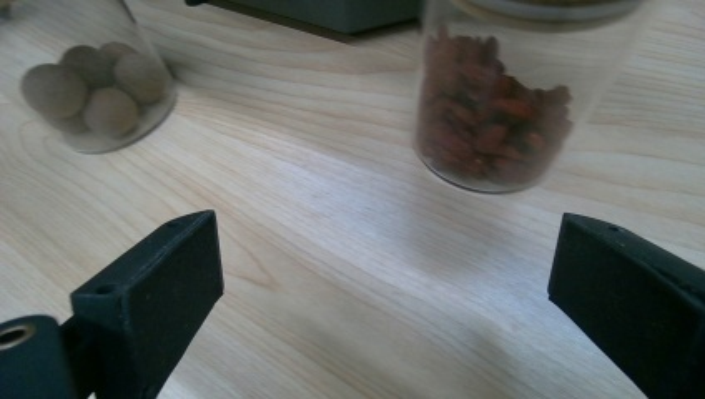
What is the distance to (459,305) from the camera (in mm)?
123

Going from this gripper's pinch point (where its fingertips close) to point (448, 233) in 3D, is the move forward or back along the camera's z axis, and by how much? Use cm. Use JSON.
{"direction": "forward", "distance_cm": 2.5}

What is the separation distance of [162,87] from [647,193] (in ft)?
0.720

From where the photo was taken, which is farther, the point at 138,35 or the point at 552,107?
the point at 138,35

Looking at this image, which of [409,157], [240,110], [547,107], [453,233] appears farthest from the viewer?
[240,110]

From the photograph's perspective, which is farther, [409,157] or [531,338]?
[409,157]

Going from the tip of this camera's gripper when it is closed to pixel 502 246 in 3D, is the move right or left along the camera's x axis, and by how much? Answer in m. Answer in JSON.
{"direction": "right", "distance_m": 0.047}

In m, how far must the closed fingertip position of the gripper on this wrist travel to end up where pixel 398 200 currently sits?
0.037

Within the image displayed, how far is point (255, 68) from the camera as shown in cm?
19.8

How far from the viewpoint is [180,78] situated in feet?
0.655

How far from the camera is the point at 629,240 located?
7.0 centimetres

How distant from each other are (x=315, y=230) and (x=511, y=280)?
74 millimetres

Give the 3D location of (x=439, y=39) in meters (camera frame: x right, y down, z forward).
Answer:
(0.027, -0.050, 0.112)

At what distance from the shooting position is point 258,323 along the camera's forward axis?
12.6 cm

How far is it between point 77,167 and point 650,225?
0.810ft

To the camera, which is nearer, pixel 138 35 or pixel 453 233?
pixel 453 233

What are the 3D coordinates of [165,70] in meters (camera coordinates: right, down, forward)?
(-0.096, -0.066, 0.184)

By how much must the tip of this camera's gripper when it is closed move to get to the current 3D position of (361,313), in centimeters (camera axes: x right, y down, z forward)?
(-0.5, 3.3, 1.2)

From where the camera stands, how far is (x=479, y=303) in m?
0.123

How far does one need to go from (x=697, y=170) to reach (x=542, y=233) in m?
0.071

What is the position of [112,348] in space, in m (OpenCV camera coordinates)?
(-0.037, 0.023, 0.055)

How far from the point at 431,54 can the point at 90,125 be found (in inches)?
5.92

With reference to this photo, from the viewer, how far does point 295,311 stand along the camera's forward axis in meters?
0.127

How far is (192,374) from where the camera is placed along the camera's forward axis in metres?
0.119

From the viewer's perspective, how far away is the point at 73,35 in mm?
136

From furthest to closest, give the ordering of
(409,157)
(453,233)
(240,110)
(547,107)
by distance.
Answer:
(240,110) → (409,157) → (453,233) → (547,107)
